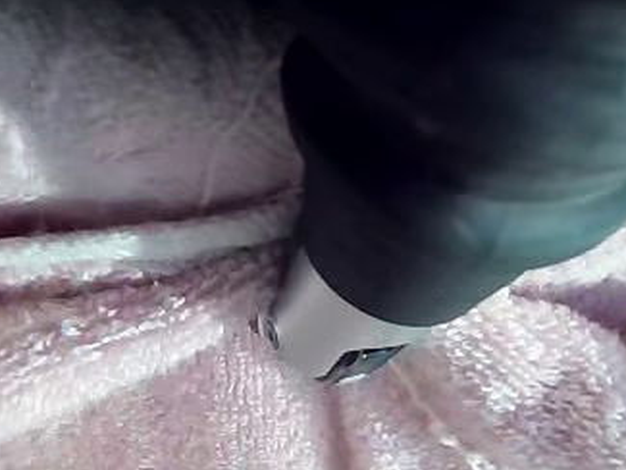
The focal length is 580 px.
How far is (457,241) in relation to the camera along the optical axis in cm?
6.9

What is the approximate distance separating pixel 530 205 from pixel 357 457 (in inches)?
2.32

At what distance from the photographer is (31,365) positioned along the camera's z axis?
0.279 feet

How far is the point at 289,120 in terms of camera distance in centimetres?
7.5

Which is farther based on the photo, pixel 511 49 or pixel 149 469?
pixel 149 469

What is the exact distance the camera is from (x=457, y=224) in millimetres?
68

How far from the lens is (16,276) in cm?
8.1

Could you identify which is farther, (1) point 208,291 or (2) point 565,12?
(1) point 208,291

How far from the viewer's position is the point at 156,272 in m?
0.088

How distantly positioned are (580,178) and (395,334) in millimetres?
29

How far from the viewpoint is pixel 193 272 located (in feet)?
0.293

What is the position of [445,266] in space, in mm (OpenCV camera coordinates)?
(16, 4, 71)

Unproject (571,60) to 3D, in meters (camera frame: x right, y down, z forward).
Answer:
(0.023, -0.016, 0.053)

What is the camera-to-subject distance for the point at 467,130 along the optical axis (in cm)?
5.9

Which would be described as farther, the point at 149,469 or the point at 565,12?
the point at 149,469

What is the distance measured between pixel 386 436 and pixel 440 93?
0.219ft

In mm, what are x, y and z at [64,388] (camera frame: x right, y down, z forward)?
(-39, 24, 89)

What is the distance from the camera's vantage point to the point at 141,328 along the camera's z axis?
0.290 feet

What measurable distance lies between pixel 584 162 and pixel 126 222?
0.060 metres

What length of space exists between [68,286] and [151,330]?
0.014m

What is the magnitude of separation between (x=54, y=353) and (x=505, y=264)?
6.5 centimetres
